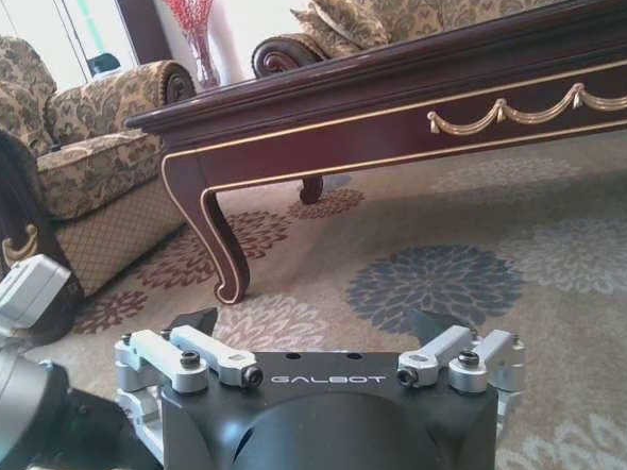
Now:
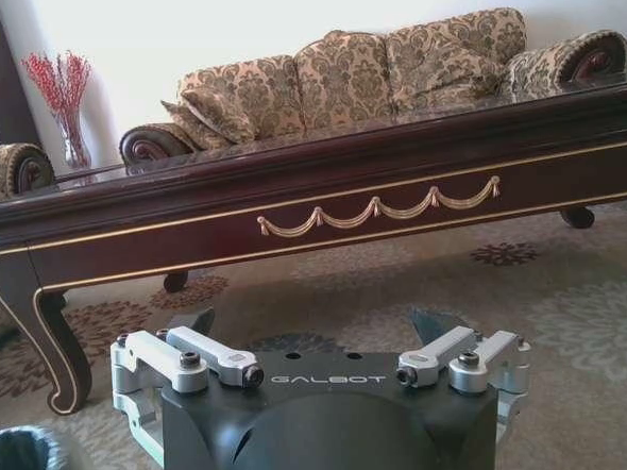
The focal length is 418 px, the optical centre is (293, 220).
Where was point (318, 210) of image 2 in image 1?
[500, 102]
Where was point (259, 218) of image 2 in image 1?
[430, 114]
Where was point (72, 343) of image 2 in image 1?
[234, 242]
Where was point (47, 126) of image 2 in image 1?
[179, 48]
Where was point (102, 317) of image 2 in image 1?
[245, 224]
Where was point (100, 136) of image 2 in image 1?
[226, 55]
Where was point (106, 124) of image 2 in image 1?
[231, 43]
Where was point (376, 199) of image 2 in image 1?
[578, 86]
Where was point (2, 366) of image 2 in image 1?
[169, 261]
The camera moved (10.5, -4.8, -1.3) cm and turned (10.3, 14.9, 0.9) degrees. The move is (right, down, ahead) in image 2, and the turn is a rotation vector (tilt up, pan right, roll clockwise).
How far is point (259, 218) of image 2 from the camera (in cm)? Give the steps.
Same point in image 1: (430, 114)
Lens distortion: small
Without the rotation = (430, 114) rotated by (-10.3, -14.9, -0.9) degrees = (313, 194)
Parallax in x = 313 - 259 = 54 px
Pixels from centre = 313 - 293 = 20 px
Depth = (focal length * move right - pixels from centre * move ahead) / parallax = (418 * 10.5 - 20 * (-1.3)) / 54 = (4389 - (-26)) / 54 = 4415 / 54 = 81.8 cm
